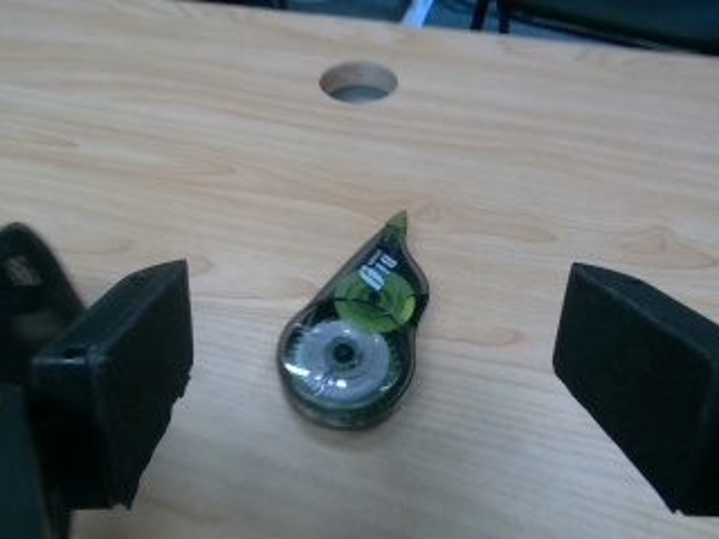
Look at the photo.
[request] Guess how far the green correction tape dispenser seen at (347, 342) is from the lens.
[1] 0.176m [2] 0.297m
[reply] 1
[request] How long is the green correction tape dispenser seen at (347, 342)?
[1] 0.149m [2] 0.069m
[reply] 2
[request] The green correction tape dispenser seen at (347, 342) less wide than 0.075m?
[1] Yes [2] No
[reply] 1
